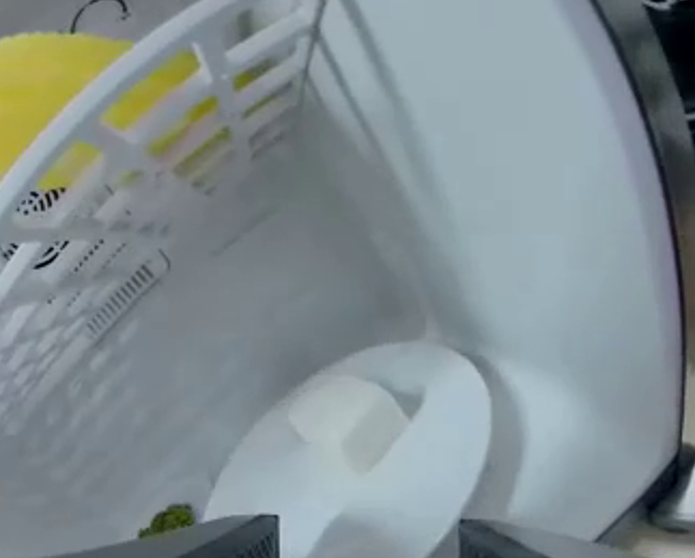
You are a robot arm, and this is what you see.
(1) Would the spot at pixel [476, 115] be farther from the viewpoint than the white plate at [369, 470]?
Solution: nope
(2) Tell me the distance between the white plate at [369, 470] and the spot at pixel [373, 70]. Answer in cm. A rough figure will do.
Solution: 14 centimeters
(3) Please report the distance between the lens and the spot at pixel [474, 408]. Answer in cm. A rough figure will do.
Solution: 11 centimeters
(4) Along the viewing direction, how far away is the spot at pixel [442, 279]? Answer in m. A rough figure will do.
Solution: 0.15 meters
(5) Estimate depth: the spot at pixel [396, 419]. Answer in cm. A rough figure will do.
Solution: 12 centimeters
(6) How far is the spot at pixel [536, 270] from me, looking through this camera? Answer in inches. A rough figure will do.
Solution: 3 inches
